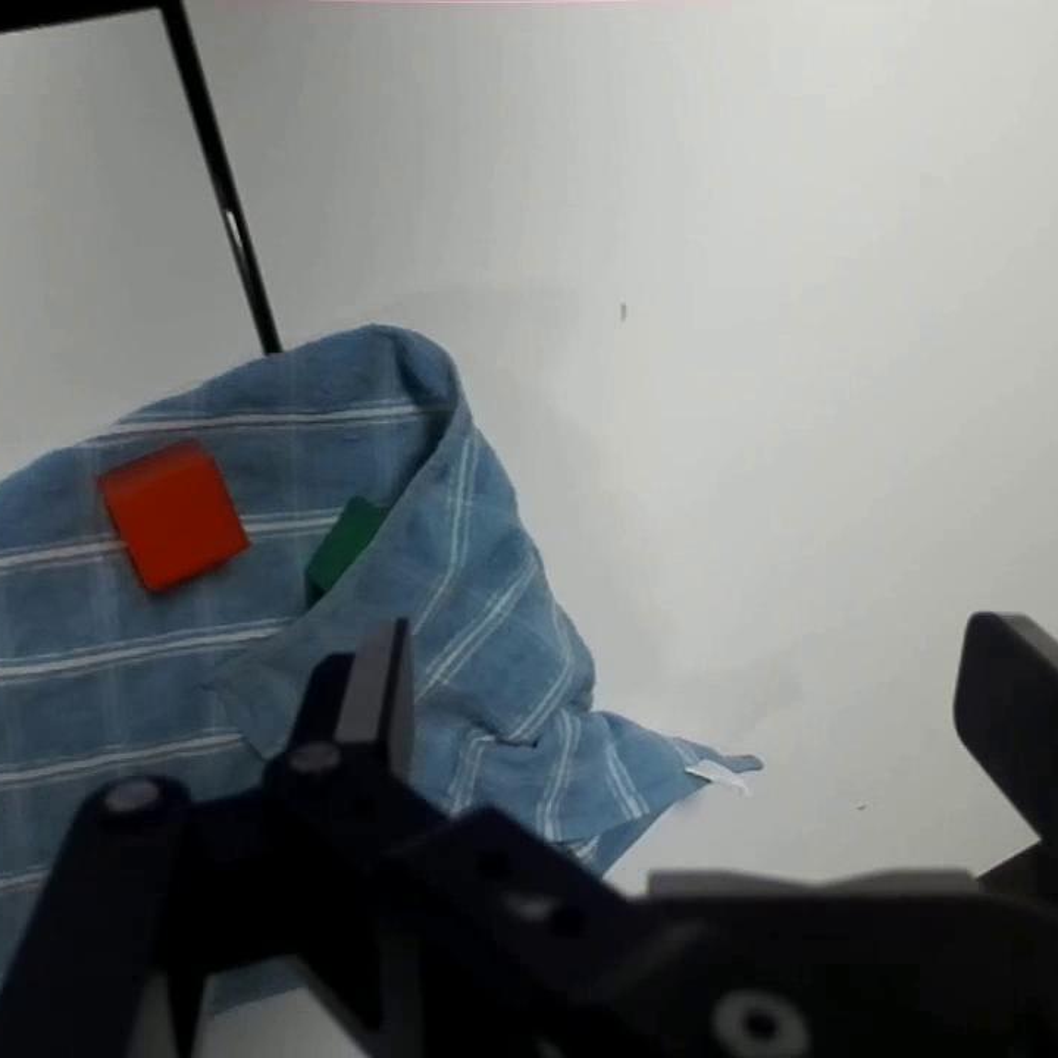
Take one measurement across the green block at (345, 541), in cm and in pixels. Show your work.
True size ≈ 6.4 cm
Endpoints: (307, 599), (372, 503)
Apparent size = √((372 − 307)² + (599 − 503)²) = 116 px
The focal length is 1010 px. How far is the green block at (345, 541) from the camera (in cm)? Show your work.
Distance = focal length × true size / apparent size = 1010 × 6.4 / 116 = 55.7 cm
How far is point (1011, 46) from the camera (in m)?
0.651
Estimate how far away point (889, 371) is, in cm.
67.2
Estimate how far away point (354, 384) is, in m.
0.522
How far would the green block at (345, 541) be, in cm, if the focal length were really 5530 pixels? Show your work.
Distance = focal length × true size / apparent size = 5530 × 6.4 / 116 = 305.1 cm
